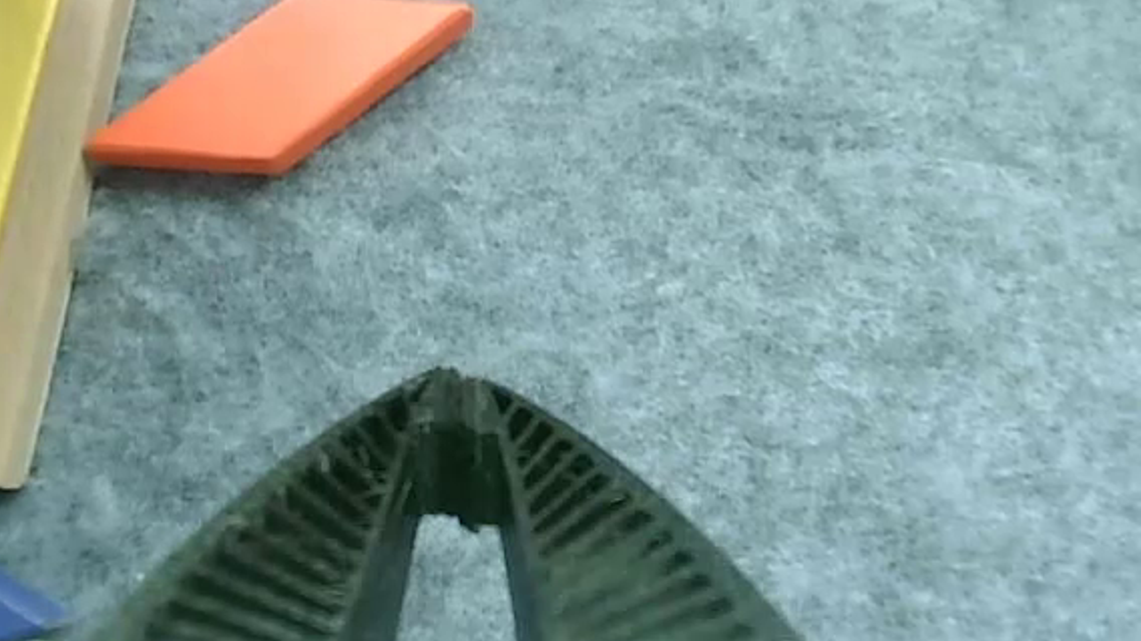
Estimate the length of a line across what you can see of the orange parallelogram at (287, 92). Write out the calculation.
Actual size ~ 2.7 cm
Edges: (242, 29), (324, 143)
Size in pixels = sqrt((324 - 242)**2 + (143 - 29)**2) = 140 px
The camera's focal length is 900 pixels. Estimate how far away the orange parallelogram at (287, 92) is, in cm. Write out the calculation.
Depth = focal length * actual size / size in pixels = 900 * 2.7 / 140 = 17.4 cm
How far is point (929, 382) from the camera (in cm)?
16.6
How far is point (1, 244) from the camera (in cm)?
15.7
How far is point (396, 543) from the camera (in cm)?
9.7
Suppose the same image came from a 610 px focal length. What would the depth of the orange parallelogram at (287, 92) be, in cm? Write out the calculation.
Depth = focal length * actual size / size in pixels = 610 * 2.7 / 140 = 11.8 cm
